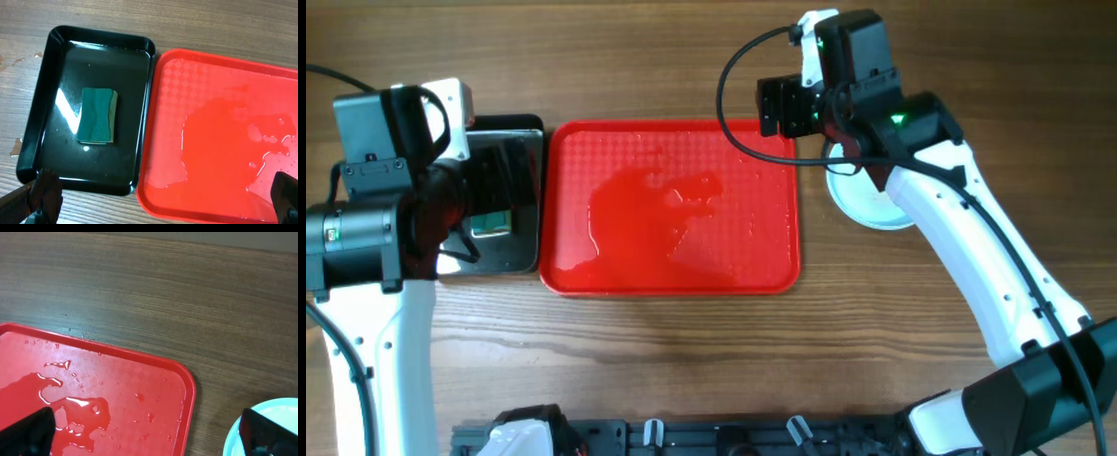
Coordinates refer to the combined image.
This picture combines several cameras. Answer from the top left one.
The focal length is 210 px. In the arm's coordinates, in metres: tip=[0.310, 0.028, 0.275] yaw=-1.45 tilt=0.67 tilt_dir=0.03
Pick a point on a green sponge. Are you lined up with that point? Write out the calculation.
Green sponge: at (98, 114)
Spot straight below the gripper: (153, 161)
Gap right in the picture ≈ -0.094 m
Gap up in the picture ≈ 0.075 m
Picture right, in the arm's axes = (cos(yaw), sin(yaw)) = (cos(-1.45), sin(-1.45)) = (0.121, -0.993)
Picture up, in the arm's axes = (-sin(yaw), cos(yaw)) = (0.993, 0.121)
Move = gap right × picture right + gap up × picture up = -0.094 × (0.121, -0.993) + 0.075 × (0.993, 0.121) = (0.063, 0.102) m
New position = tip + move = (0.310, 0.028) + (0.063, 0.102) = (0.373, 0.130) m
Length of the move = √(0.063² + 0.102²) = 0.120 m
Lined up (within 0.02 m)? 0.120 ≥ 0.02, so no
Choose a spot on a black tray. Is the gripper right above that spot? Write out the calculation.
Black tray: at (104, 62)
Spot straight below the gripper: (153, 161)
Gap right in the picture ≈ -0.097 m
Gap up in the picture ≈ 0.179 m
Picture right, in the arm's axes = (cos(yaw), sin(yaw)) = (cos(-1.45), sin(-1.45)) = (0.121, -0.993)
Picture up, in the arm's axes = (-sin(yaw), cos(yaw)) = (0.993, 0.121)
Move = gap right × picture right + gap up × picture up = -0.097 × (0.121, -0.993) + 0.179 × (0.993, 0.121) = (0.166, 0.118) m
New position = tip + move = (0.310, 0.028) + (0.166, 0.118) = (0.476, 0.146) m
Length of the move = √(0.166² + 0.118²) = 0.204 m
Lined up (within 0.02 m)? 0.204 ≥ 0.02, so no
